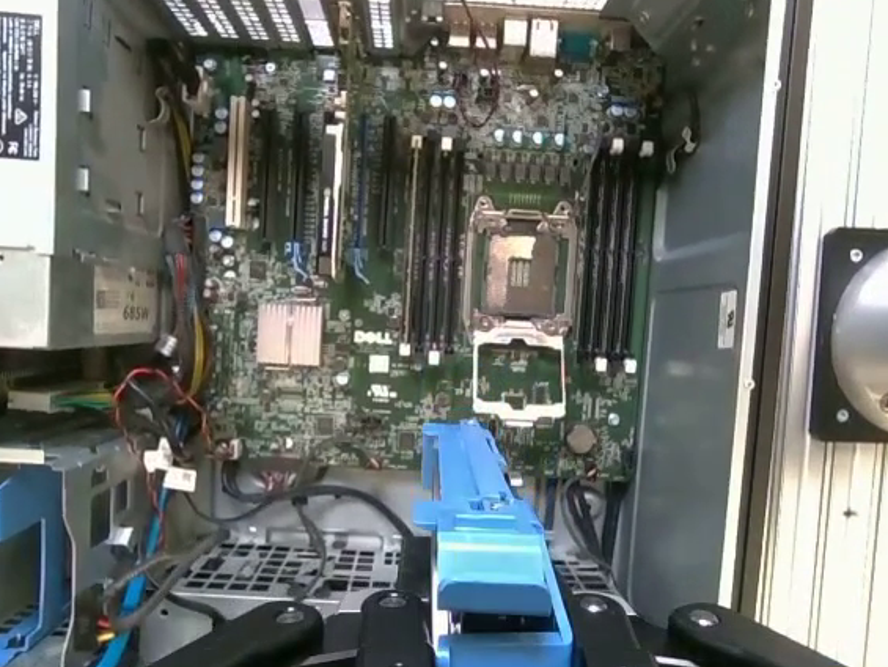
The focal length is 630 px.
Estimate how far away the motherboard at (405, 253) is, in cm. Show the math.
Actual span ≈ 30.8 cm
Endpoints: (206, 244), (644, 265)
Span in pixels = √((644 - 206)² + (265 - 244)²) = 439 px
Depth = focal length · actual span / span in pixels = 630 · 30.8 / 439 = 44.2 cm
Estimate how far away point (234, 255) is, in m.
0.44
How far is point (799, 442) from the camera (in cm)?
48.7
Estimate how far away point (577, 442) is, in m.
0.45
